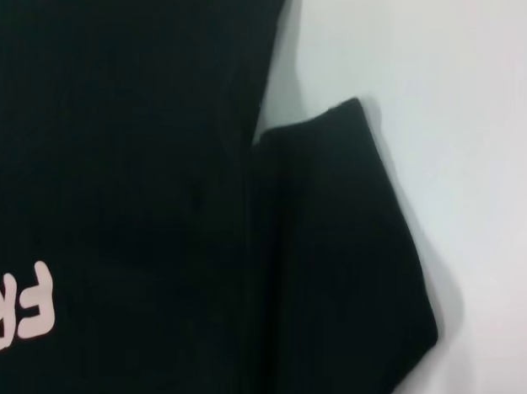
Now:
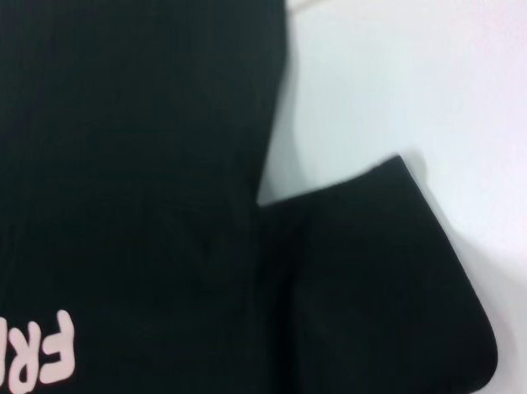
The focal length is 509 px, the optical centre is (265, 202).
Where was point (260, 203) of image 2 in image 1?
[254, 139]
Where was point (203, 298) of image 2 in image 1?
[194, 246]
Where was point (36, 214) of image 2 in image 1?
[6, 157]
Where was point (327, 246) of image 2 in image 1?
[333, 186]
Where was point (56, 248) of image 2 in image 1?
[30, 194]
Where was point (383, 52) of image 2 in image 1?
out of view
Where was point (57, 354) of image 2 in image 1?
[36, 307]
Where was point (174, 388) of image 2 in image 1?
[164, 342]
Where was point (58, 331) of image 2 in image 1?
[36, 283]
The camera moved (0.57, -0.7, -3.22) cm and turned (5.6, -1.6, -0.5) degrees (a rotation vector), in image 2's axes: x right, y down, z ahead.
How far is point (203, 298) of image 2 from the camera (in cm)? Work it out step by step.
In image 1: (194, 246)
Lens distortion: small
Corrected for the turn = (194, 246) rotated by (-5.6, 1.6, 0.5) degrees = (207, 296)
Parallax in x = 207 - 203 = 4 px, too small to triangulate
Estimated depth ≈ 30.4 cm
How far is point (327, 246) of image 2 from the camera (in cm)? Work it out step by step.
In image 1: (333, 186)
Lens distortion: small
Corrected for the turn = (333, 186) rotated by (-5.6, 1.6, 0.5) degrees = (348, 237)
Parallax in x = 348 - 327 = 21 px
Pixels from centre = 348 - 265 = 83 px
Depth = (focal length × move right - pixels from centre × move ahead) / parallax = (509 × 0.57 - 83 × (-3.22)) / 21 = (290.13 - (-267.26)) / 21 = 557.39 / 21 = 26.5 cm
